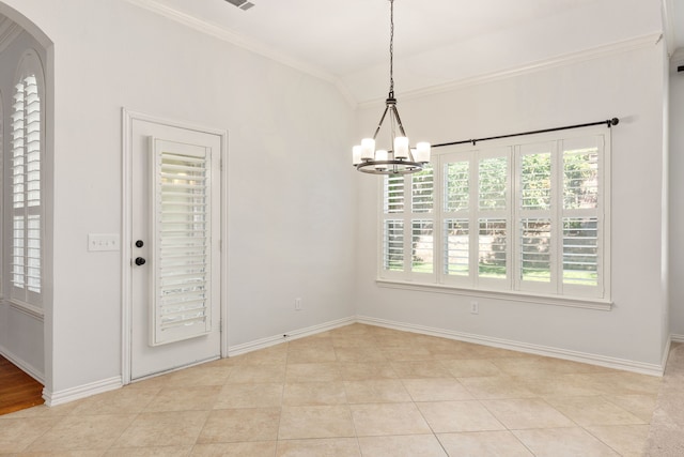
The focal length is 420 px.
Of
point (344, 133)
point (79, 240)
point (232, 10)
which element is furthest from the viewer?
point (344, 133)

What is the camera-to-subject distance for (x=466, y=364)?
3918 mm

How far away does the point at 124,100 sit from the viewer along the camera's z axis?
337 cm

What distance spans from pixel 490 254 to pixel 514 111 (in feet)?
4.96

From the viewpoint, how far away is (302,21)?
394 cm

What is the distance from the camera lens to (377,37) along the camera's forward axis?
425 centimetres

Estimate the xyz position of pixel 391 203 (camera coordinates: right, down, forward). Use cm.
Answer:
(62, -31, 530)

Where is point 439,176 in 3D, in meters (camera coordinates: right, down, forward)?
(1.13, -0.61, 4.89)

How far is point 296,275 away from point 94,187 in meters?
2.29

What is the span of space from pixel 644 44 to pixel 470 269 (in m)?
2.59

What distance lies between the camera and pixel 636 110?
12.3ft

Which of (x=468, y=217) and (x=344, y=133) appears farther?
(x=344, y=133)

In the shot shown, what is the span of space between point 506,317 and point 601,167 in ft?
5.64

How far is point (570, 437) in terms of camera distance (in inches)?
100

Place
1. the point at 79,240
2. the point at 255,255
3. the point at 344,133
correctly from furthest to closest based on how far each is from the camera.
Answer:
the point at 344,133
the point at 255,255
the point at 79,240

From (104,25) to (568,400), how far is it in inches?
177

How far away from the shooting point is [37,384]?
3.35 metres

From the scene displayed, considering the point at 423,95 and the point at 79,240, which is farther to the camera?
the point at 423,95

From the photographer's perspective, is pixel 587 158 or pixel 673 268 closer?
pixel 587 158

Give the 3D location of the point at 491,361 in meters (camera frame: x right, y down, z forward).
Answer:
(1.42, 1.26, 4.01)

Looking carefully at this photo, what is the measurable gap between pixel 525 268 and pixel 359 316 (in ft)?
7.37

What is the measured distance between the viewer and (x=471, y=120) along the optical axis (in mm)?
4695

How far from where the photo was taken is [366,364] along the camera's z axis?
3939 mm
